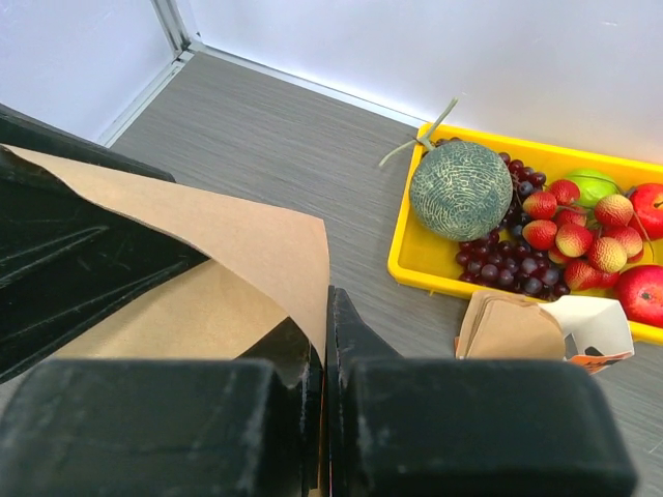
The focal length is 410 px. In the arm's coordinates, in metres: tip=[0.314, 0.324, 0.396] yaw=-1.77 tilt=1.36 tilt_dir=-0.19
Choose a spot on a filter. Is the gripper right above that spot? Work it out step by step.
Filter: at (238, 234)
Going straight down, the gripper lands at: (348, 412)
Offset right in the image ~ -0.023 m
Offset up in the image ~ 0.007 m
Image right, in the arm's axes = (cos(yaw), sin(yaw)) = (cos(-1.77), sin(-1.77)) = (-0.198, -0.980)
Image up, in the arm's axes = (-sin(yaw), cos(yaw)) = (0.980, -0.198)
Move = offset right * image right + offset up * image up = -0.023 * (-0.198, -0.980) + 0.007 * (0.980, -0.198) = (0.011, 0.021) m
New position = tip + move = (0.314, 0.324) + (0.011, 0.021) = (0.325, 0.345) m
Length of the move = sqrt(0.011**2 + 0.021**2) = 0.024 m
Lined up (within 0.02 m)? 0.024 >= 0.02, so no
